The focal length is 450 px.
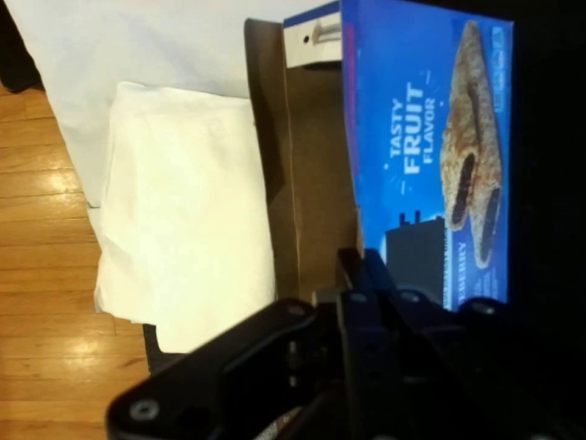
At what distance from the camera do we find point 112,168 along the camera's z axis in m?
0.303

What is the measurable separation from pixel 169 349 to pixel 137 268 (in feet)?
0.203

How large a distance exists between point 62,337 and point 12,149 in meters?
0.525

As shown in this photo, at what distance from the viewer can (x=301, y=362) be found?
12.2 cm

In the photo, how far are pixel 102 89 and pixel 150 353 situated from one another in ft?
0.656

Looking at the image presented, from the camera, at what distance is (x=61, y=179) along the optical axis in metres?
1.149

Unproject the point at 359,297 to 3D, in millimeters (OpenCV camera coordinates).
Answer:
(19, 22, 128)

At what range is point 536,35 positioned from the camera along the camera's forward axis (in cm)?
29.0

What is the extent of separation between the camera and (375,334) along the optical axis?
10.2cm

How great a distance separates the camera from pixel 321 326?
0.124 meters

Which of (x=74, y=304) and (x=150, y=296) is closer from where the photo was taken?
(x=150, y=296)

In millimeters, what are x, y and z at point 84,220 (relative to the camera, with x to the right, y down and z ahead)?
(-549, 1, 1163)

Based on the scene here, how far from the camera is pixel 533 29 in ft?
0.951

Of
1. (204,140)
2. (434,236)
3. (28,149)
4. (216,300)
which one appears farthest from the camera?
(28,149)

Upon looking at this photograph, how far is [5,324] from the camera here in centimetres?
123.6

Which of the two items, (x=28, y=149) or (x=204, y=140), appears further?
(x=28, y=149)

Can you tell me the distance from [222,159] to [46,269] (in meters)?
1.120

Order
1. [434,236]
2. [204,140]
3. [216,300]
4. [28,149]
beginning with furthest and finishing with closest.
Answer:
[28,149]
[216,300]
[204,140]
[434,236]

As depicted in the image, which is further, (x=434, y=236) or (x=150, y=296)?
(x=150, y=296)

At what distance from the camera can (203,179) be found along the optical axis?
289mm

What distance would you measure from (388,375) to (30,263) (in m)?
1.335

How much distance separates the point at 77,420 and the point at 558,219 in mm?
1363

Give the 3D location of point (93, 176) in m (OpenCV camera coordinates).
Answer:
(-0.143, -0.031, 0.316)
